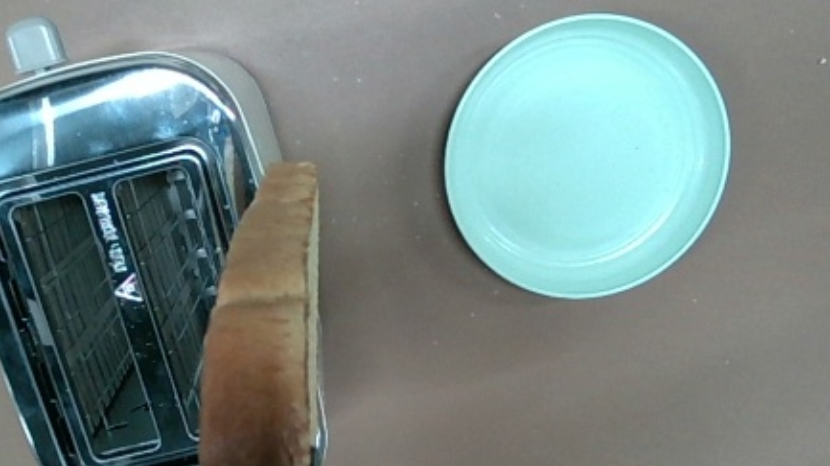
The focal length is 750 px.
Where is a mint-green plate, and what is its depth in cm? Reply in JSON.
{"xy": [587, 152], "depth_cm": 52.9}
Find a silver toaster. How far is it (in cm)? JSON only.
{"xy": [73, 294], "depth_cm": 36.4}
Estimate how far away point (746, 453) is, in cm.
58.6
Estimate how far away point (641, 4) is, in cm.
51.3
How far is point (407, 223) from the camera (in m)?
0.543
